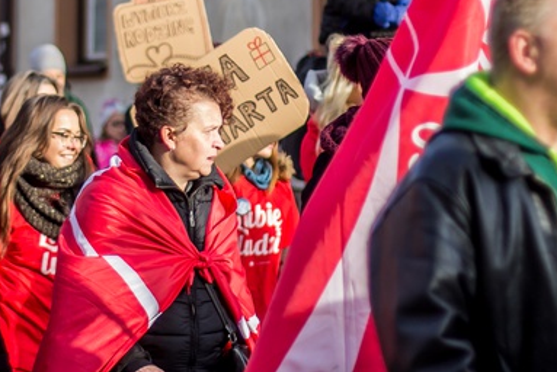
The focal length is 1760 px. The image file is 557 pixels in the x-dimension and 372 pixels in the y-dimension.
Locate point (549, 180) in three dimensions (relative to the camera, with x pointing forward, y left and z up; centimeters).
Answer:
(311, -47, 1)

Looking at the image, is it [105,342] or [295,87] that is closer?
[105,342]

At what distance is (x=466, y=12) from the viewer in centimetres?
437

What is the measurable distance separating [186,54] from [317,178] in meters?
1.76

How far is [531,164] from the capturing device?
3098 millimetres

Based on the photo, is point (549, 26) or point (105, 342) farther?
point (105, 342)

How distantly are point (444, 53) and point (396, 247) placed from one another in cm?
129

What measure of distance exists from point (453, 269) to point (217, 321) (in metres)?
2.25

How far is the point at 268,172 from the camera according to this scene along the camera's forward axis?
25.5ft

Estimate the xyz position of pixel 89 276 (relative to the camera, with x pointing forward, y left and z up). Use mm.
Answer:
(5181, 557, -268)

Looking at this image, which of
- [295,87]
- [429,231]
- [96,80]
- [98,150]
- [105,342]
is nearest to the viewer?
[429,231]

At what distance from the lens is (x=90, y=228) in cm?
521

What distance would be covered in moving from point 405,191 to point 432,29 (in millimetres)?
1315

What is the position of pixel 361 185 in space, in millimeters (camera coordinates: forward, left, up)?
(4230, -198, 2)

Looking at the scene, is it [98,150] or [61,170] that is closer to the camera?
[61,170]

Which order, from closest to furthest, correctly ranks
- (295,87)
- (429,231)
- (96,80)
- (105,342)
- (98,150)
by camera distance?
(429,231)
(105,342)
(295,87)
(98,150)
(96,80)

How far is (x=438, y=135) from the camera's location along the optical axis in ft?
10.4

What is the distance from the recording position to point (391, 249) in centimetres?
309

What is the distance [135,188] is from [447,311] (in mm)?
2292

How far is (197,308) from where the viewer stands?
5.18 metres

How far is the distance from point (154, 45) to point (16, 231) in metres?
1.54

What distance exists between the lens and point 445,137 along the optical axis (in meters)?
3.13

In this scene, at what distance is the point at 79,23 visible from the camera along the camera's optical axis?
15.9 metres
